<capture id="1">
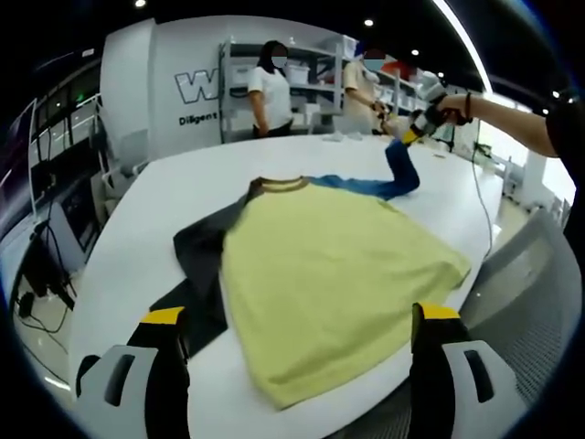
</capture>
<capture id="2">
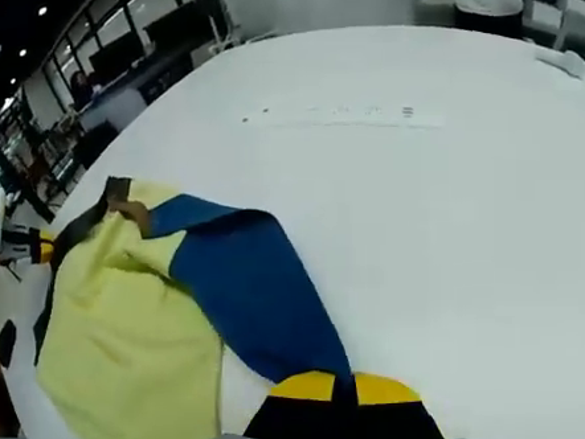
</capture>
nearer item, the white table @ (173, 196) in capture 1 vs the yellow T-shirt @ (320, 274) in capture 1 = yellow T-shirt
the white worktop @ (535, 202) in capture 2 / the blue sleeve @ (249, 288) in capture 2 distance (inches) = 9.7
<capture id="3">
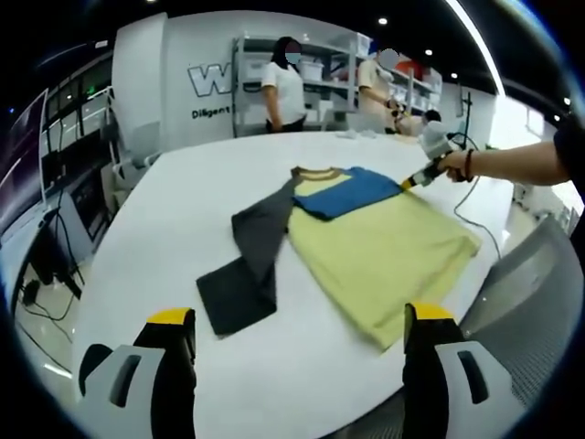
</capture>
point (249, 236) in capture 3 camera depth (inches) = 11.0
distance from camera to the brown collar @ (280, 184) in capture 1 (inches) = 18.6
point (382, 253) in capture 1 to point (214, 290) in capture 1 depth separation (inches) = 2.3
